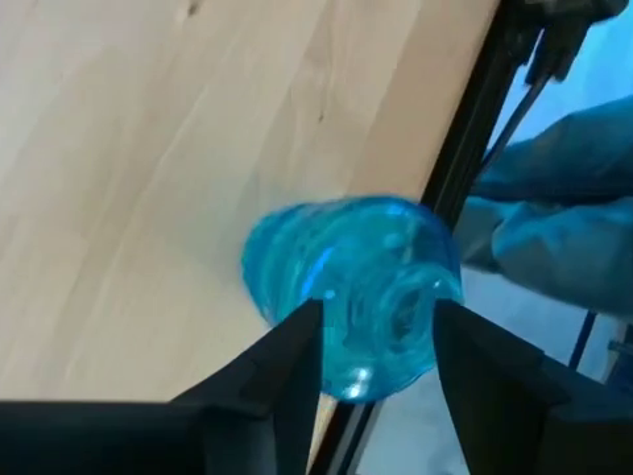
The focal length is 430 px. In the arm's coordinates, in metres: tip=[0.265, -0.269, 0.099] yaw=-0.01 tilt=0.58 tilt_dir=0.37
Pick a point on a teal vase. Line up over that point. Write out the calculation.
Teal vase: pixel (354, 297)
Spot straight below the gripper: (343, 301)
Offset right in the picture ≈ 0.003 m
Offset up in the picture ≈ 0.001 m
Picture right, in the arm's axes = (cos(yaw), sin(yaw)) = (cos(-0.01), sin(-0.01)) = (1.000, -0.010)
Picture up, in the arm's axes = (-sin(yaw), cos(yaw)) = (0.010, 1.000)
Move = offset right × picture right + offset up × picture up = 0.003 × (1.000, -0.010) + 0.001 × (0.010, 1.000) = (0.003, 0.001) m
Goal = tip + move = (0.265, -0.269) + (0.003, 0.001) = (0.268, -0.268) m
Distance to move = √(0.003² + 0.001²) = 0.003 m
Already lined up (within 0.02 m)? 0.003 < 0.02, so yes
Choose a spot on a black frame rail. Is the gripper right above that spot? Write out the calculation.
Black frame rail: pixel (466, 126)
Spot straight below the gripper: (343, 301)
Offset right in the picture ≈ 0.128 m
Offset up in the picture ≈ 0.064 m
Picture right, in the arm's axes = (cos(yaw), sin(yaw)) = (cos(-0.01), sin(-0.01)) = (1.000, -0.010)
Picture up, in the arm's axes = (-sin(yaw), cos(yaw)) = (0.010, 1.000)
Move = offset right × picture right + offset up × picture up = 0.128 × (1.000, -0.010) + 0.064 × (0.010, 1.000) = (0.129, 0.063) m
Goal = tip + move = (0.265, -0.269) + (0.129, 0.063) = (0.394, -0.206) m
Distance to move = √(0.129² + 0.063²) = 0.144 m
Lined up (within 0.02 m)? 0.144 ≥ 0.02, so no
